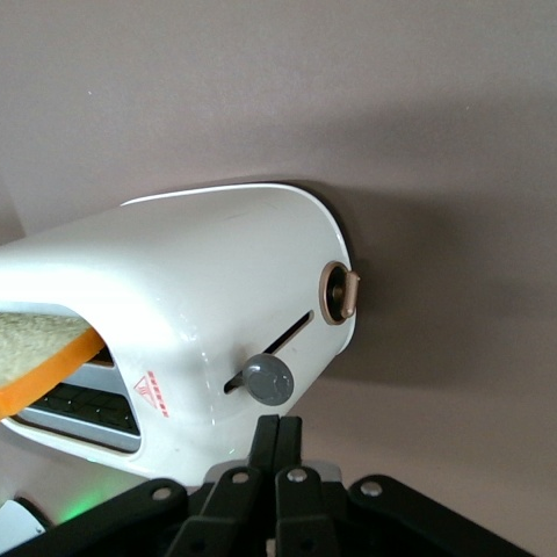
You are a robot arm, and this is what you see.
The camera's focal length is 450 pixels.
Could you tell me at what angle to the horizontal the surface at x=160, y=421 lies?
3 deg
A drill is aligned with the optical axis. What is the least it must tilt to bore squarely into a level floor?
40 deg
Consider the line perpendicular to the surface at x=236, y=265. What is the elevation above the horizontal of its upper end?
2 deg
